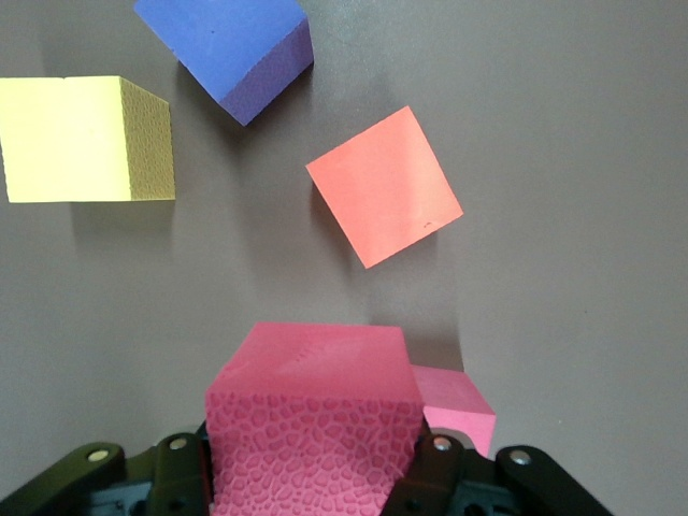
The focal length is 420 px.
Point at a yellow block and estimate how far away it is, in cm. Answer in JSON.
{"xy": [84, 139], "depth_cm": 20.5}
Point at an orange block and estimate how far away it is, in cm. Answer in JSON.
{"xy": [383, 185], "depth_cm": 21.2}
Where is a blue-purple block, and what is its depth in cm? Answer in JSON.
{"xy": [244, 48], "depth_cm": 20.1}
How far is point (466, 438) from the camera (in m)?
0.220
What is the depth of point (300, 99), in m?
0.262
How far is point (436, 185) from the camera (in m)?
0.212
